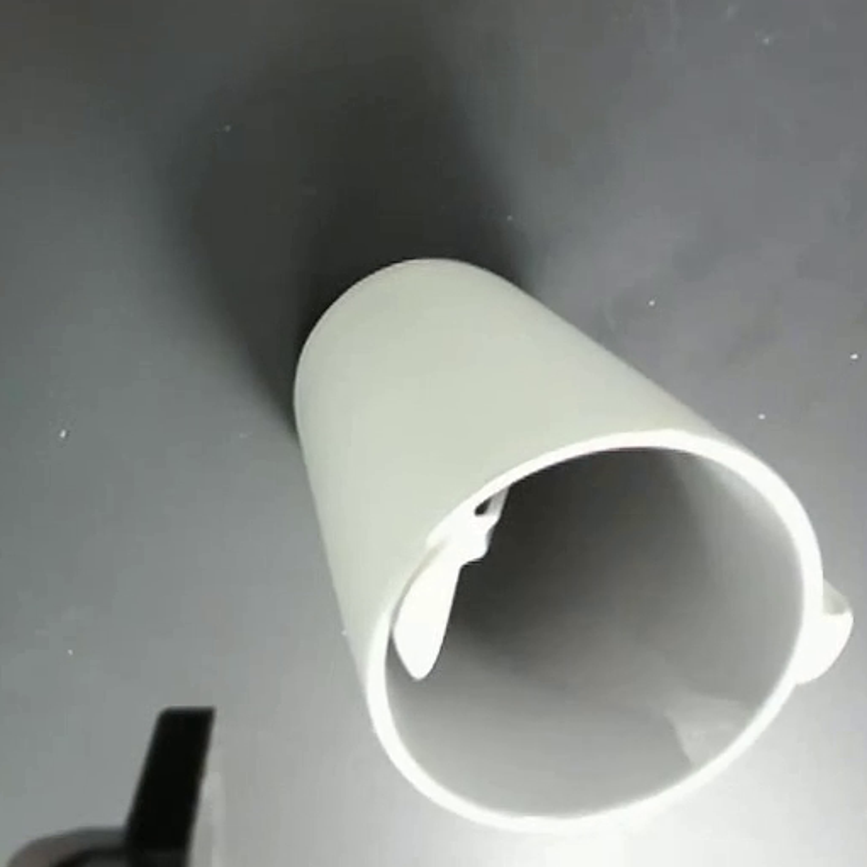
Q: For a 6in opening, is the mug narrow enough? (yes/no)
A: Yes.
